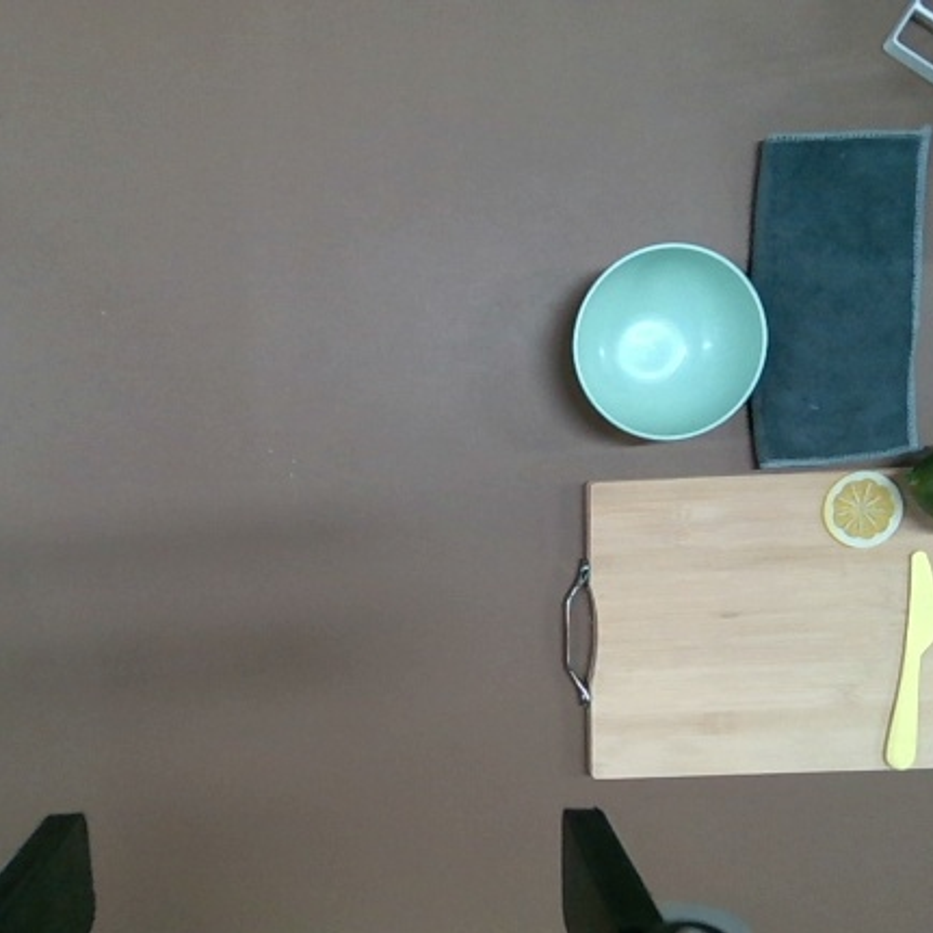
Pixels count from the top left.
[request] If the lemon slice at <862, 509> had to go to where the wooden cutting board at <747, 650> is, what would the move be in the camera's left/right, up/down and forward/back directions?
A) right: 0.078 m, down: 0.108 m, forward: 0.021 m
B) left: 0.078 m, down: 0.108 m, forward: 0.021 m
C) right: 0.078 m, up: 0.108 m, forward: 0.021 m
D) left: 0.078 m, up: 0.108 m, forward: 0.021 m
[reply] B) left: 0.078 m, down: 0.108 m, forward: 0.021 m
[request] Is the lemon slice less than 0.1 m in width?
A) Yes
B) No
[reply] A) Yes
